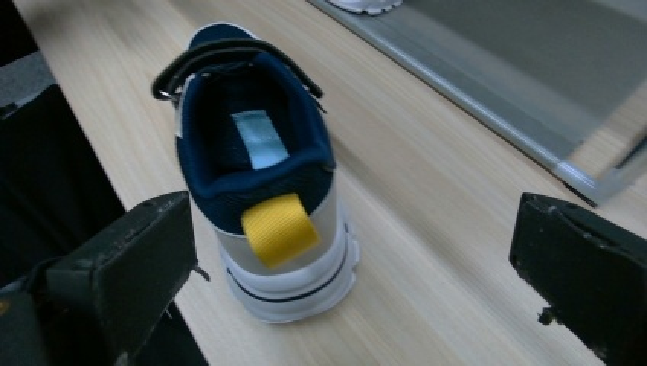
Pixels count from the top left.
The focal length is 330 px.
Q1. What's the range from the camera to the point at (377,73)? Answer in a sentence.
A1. The camera is 28.3cm from the point at (377,73).

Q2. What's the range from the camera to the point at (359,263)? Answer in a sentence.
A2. The camera is 20.6cm from the point at (359,263).

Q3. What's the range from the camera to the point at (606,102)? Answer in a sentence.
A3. The camera is 25.3cm from the point at (606,102).

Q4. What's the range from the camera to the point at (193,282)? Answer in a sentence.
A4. The camera is 20.5cm from the point at (193,282).

